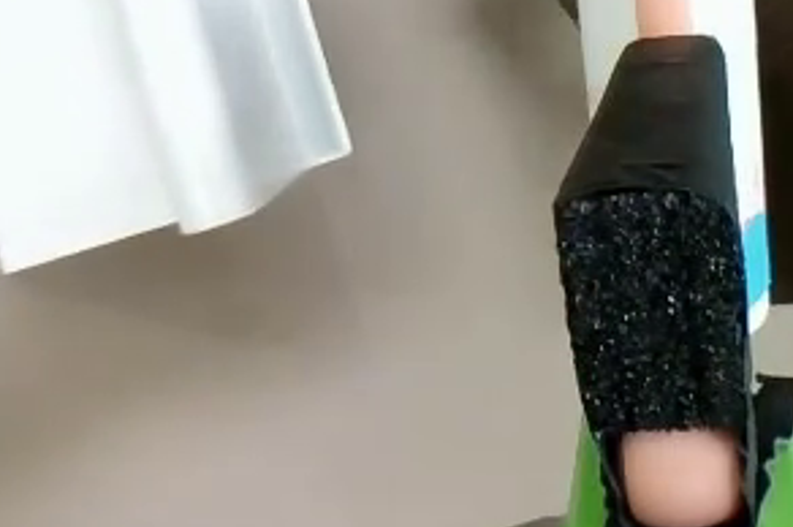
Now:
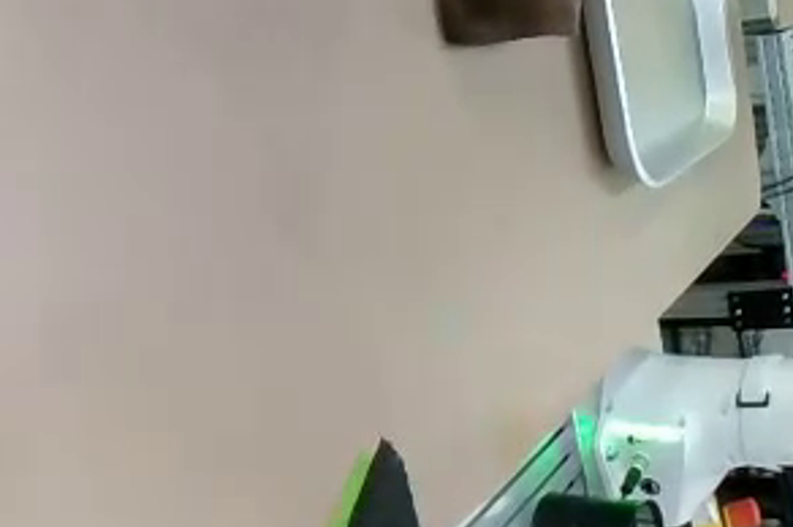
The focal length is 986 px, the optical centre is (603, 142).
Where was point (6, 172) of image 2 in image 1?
[68, 523]
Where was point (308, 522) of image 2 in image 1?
out of view
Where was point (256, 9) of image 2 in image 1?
[325, 290]
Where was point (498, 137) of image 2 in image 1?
hidden
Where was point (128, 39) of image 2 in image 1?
[175, 370]
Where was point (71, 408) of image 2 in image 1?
out of view
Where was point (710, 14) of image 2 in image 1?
out of view
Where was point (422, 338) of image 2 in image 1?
out of view
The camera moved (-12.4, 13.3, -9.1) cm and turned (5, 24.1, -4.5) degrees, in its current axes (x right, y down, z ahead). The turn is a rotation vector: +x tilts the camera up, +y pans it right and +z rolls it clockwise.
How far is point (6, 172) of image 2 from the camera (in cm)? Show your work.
In image 1: (68, 523)
Lens distortion: too large to triangulate
Estimated depth ≈ 27.8 cm
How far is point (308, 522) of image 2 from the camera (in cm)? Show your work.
In image 1: out of view, so can't triangulate
Estimated depth ≈ 39.3 cm
